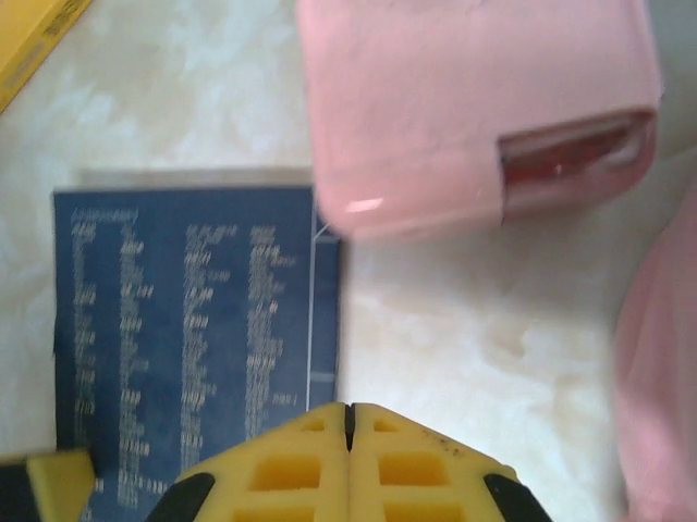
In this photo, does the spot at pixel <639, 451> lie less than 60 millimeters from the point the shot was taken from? no
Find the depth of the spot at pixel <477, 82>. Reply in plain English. From the lens, the spot at pixel <477, 82> is about 93 millimeters away.
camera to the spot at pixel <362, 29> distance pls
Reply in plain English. The camera sees the spot at pixel <362, 29> at a depth of 101 millimeters.
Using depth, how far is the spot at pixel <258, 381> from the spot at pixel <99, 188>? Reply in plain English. The straight-line distance between the spot at pixel <258, 381> and the spot at pixel <99, 188> is 120 millimeters.
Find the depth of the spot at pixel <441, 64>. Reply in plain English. The distance from the camera to the spot at pixel <441, 64> comes out to 95 millimeters.
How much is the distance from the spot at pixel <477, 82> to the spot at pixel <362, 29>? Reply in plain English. The straight-line distance between the spot at pixel <477, 82> and the spot at pixel <362, 29> is 31 millimeters.
